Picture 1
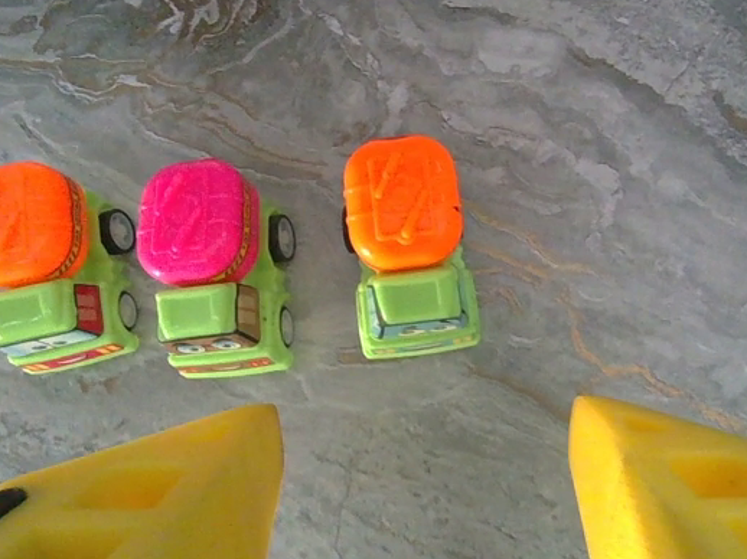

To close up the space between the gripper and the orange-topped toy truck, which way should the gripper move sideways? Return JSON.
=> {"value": "left"}
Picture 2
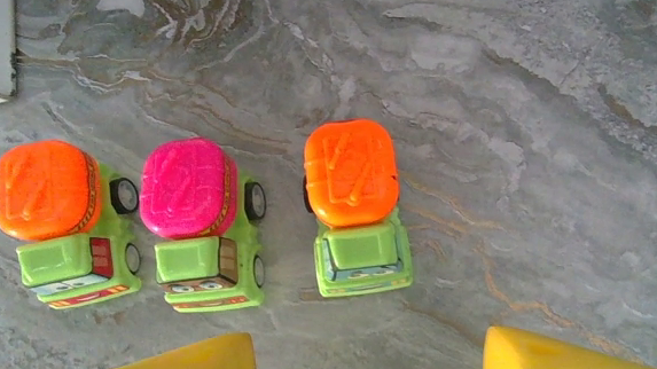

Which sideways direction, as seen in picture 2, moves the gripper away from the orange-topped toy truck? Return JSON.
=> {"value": "right"}
